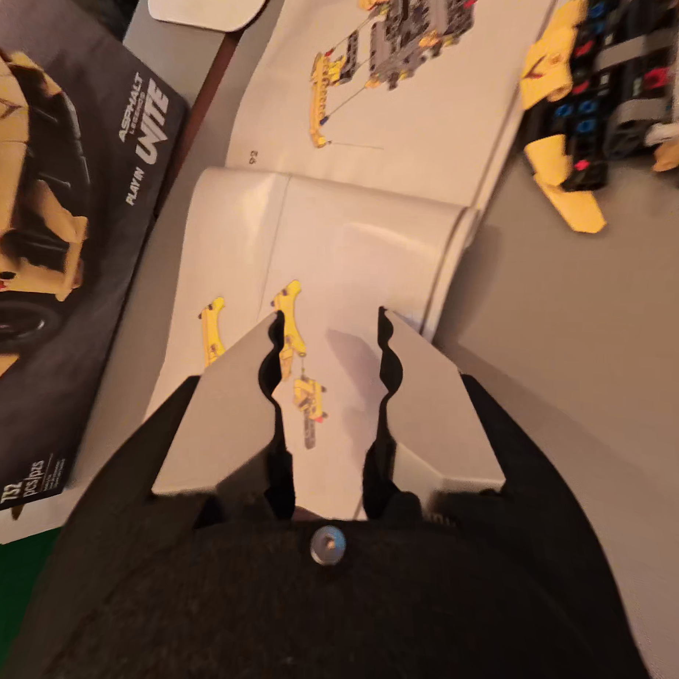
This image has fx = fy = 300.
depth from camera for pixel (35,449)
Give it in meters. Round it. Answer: 0.25 meters.
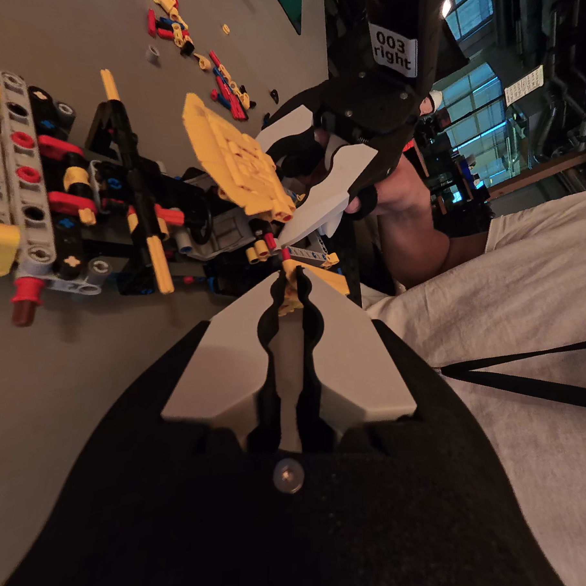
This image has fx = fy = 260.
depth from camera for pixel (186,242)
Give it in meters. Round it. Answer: 0.13 meters.
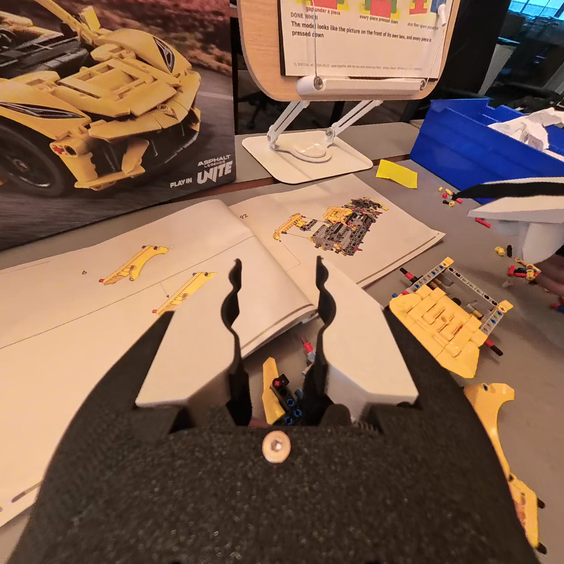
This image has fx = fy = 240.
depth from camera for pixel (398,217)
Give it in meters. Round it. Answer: 0.37 meters.
